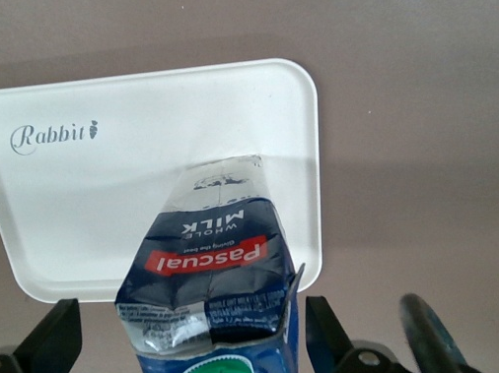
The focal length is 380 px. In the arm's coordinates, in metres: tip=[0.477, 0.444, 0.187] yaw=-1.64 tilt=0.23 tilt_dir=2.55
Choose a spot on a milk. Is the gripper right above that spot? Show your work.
Milk: pixel (211, 276)
Going straight down, the gripper lands at: (193, 303)
Offset right in the image: about 0.007 m
Offset up in the image: about 0.013 m
Image right, in the arm's axes = (cos(yaw), sin(yaw)) = (cos(-1.64), sin(-1.64)) = (-0.069, -0.998)
Image up, in the arm's axes = (-sin(yaw), cos(yaw)) = (0.998, -0.069)
Move = offset right * image right + offset up * image up = 0.007 * (-0.069, -0.998) + 0.013 * (0.998, -0.069) = (0.012, -0.008) m
New position = tip + move = (0.477, 0.444) + (0.012, -0.008) = (0.489, 0.436) m
Distance to move = sqrt(0.012^2 + (-0.008)^2) = 0.014 m
Lined up (within 0.02 m)? 0.014 < 0.02, so yes
